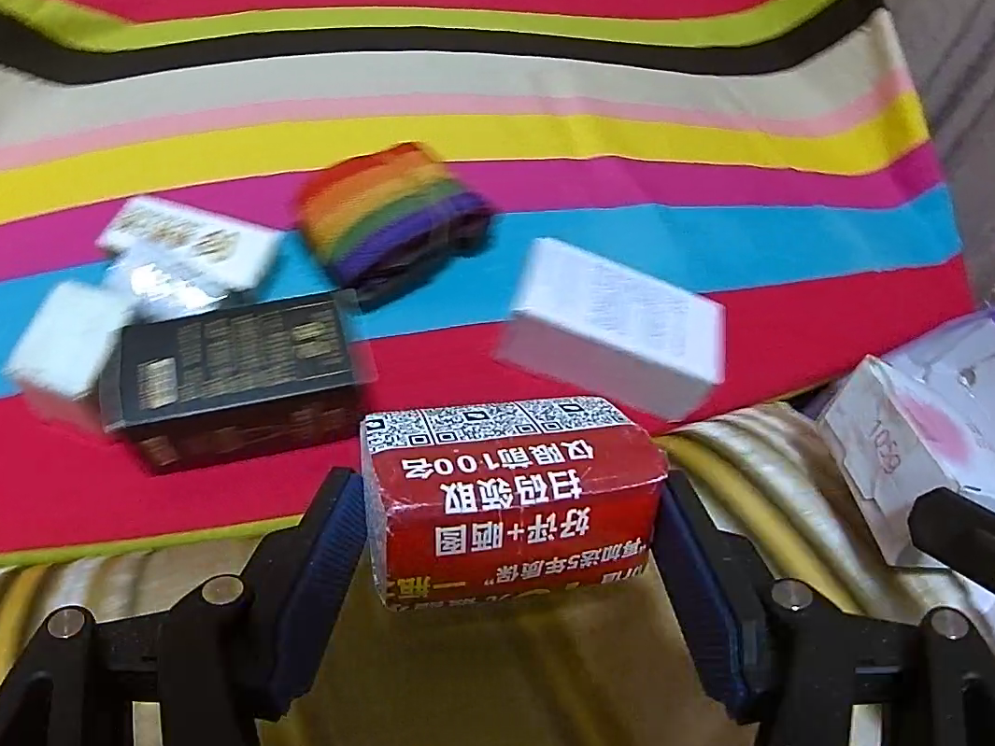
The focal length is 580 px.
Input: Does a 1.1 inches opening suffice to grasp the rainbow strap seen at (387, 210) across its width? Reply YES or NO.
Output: NO
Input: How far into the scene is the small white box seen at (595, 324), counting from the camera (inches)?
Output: 8.3 inches
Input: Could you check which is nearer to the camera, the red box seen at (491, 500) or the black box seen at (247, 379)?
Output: the red box
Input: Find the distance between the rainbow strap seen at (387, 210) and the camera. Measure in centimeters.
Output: 22.5 centimeters
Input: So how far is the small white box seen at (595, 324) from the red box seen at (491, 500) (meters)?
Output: 0.122 meters
